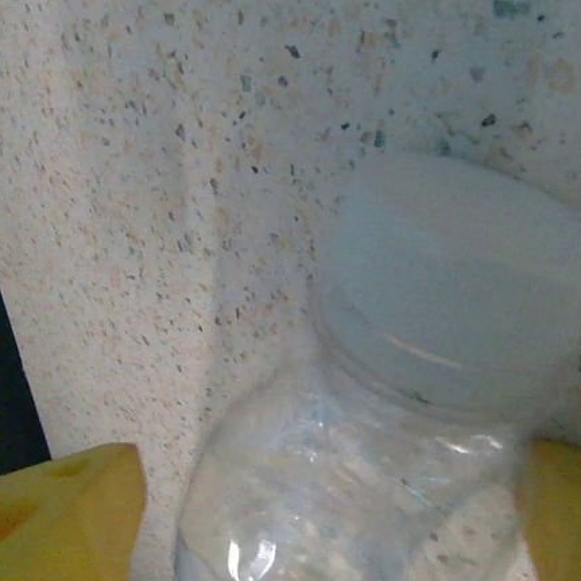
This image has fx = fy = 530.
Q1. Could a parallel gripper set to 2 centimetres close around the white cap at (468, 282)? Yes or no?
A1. No.

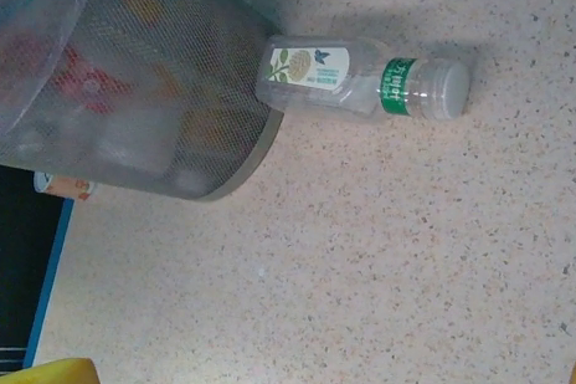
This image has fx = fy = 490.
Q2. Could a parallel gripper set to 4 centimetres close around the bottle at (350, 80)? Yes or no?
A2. No.

